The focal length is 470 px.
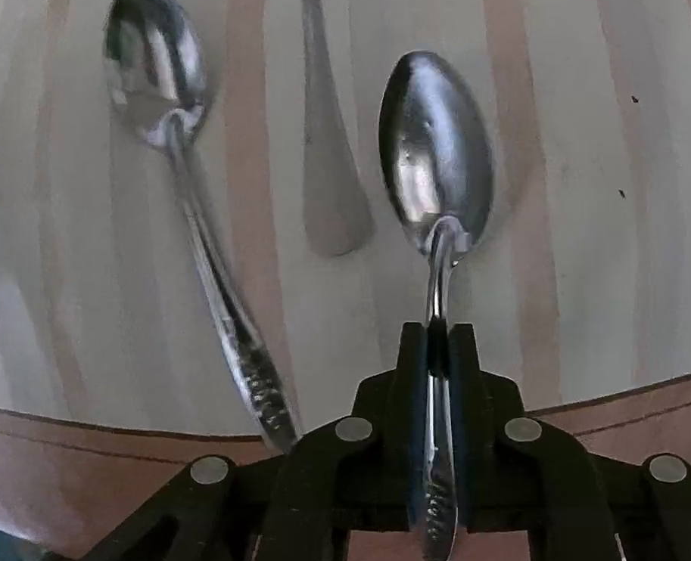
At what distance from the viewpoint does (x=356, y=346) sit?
0.14 m

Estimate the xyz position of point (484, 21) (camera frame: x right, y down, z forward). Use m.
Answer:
(0.039, -0.077, 0.119)

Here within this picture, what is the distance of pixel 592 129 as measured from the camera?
0.394ft

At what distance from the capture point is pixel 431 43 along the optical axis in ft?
0.40

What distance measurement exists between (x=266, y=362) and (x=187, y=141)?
7.1 centimetres

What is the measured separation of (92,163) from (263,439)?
106 mm

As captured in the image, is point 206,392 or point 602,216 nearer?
point 602,216

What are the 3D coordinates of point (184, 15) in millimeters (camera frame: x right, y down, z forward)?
(-57, -82, 128)

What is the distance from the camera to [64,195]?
0.465ft

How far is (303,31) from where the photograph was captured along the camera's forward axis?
126 mm

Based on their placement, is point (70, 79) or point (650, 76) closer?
point (650, 76)

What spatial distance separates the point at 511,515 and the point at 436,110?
0.335 ft

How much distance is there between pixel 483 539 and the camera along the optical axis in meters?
0.15

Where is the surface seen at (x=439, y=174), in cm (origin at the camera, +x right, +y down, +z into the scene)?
(2.5, -2.9, 12.2)

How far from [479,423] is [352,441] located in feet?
0.07

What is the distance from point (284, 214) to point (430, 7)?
75 mm

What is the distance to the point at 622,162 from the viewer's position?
12.0 centimetres

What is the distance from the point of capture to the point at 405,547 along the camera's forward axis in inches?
5.91

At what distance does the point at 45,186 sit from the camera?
14.2 cm

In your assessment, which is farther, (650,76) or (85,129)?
(85,129)
